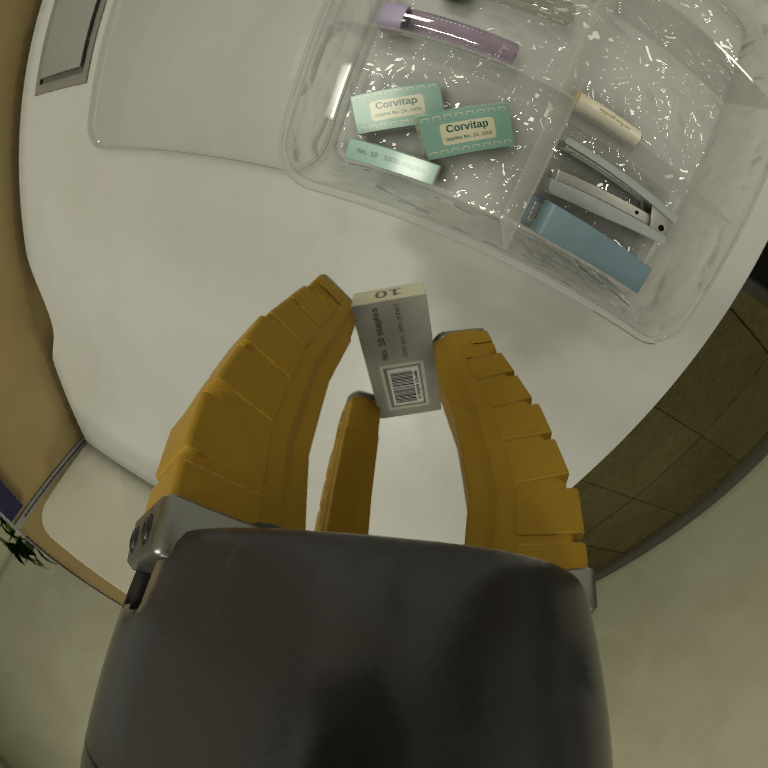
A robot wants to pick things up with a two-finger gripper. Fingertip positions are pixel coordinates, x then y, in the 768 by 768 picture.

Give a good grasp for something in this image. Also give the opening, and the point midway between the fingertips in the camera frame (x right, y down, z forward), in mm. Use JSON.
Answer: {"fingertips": [[571, 267], [601, 214]], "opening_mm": 43, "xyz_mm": [133, -93, 184]}

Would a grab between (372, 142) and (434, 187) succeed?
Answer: No

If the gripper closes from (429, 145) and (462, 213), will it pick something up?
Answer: No

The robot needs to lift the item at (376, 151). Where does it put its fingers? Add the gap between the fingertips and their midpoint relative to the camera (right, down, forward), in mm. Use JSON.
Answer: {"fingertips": [[419, 105], [449, 196]], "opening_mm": 63, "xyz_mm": [31, -142, 174]}

